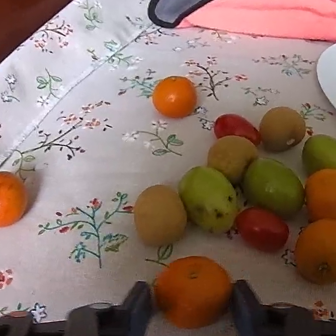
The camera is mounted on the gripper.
1. gripper aperture needed for the orange seen at x=192, y=291 (m)? Reply in plain English.
Around 0.032 metres across.
2. Which would the camera see as farther away: the orange seen at x=192, y=291 or the pink cloth seen at x=298, y=12? Reply in plain English.
It's the pink cloth.
3. What distance is there between the orange seen at x=192, y=291 and the pink cloth seen at x=298, y=12 (m)? Reply in plain English.
I'd say 0.310 metres.
